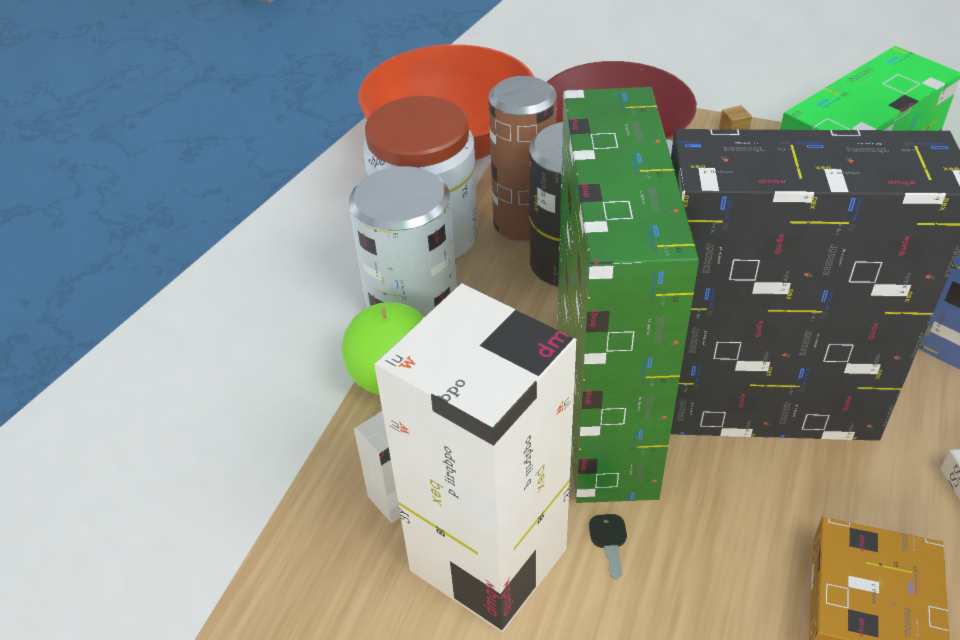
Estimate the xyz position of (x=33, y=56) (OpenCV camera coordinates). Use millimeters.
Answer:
(-1238, -731, 2653)

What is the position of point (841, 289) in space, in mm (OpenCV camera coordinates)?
(213, -18, 562)

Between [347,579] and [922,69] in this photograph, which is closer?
[347,579]

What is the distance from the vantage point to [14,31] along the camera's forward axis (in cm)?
276.0

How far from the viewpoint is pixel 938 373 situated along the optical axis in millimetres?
700

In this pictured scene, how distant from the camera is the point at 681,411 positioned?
650mm

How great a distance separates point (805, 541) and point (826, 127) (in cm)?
37.2

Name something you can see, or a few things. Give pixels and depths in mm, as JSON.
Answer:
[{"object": "can", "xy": [404, 237], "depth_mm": 679}, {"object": "block", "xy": [735, 118], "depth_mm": 905}]

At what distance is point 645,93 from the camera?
59.1cm

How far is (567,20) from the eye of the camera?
109.5 centimetres

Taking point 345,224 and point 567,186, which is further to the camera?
point 345,224

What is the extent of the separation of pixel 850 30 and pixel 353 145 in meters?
0.565

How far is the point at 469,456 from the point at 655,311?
0.129 m

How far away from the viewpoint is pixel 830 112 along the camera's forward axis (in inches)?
32.30

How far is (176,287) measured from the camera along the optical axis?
2.619 feet

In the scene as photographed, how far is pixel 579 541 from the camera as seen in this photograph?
61.2 centimetres

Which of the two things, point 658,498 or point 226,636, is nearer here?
point 226,636

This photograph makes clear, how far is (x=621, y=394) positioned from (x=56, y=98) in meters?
2.354
